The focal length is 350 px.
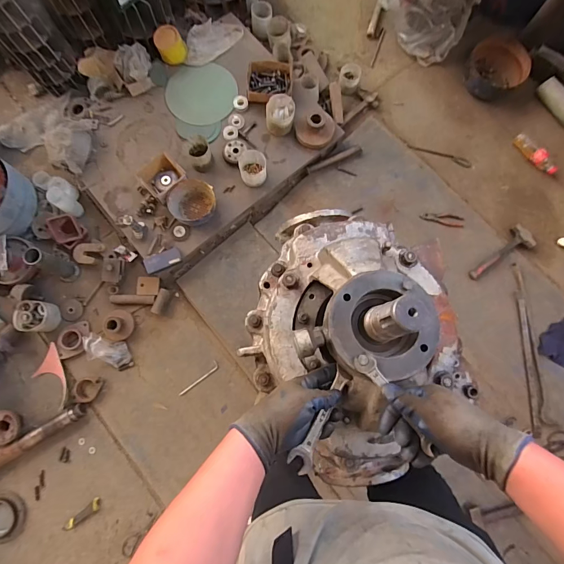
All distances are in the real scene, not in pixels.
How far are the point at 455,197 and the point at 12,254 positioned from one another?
1791 mm

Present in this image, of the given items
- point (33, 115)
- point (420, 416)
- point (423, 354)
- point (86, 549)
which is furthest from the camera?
point (33, 115)

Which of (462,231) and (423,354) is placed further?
(462,231)

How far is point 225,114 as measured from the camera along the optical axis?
145.9 cm

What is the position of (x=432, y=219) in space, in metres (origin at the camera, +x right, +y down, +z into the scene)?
(0.618, -0.258, 1.448)

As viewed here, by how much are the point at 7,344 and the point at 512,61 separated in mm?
2355

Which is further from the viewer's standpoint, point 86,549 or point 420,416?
point 86,549

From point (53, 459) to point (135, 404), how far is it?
0.335m

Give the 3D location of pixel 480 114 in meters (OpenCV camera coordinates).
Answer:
(0.861, -0.727, 1.526)

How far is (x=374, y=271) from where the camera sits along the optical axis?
53.0 cm

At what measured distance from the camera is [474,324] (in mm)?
1381

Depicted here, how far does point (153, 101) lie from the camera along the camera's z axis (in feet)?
4.802

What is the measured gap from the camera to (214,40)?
4.878 ft

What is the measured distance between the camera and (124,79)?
143.3cm

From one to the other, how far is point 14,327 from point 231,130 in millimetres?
1118

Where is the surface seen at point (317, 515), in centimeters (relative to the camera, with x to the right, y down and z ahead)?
(5.5, 36.3, 54.7)

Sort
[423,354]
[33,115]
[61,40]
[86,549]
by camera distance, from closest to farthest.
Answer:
[423,354], [86,549], [61,40], [33,115]

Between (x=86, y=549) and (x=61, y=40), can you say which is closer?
(x=86, y=549)

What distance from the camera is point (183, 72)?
148.8 cm

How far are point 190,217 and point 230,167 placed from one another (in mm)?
257

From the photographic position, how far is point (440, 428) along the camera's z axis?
41.4cm

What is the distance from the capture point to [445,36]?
149.5cm

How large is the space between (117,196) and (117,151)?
194 millimetres
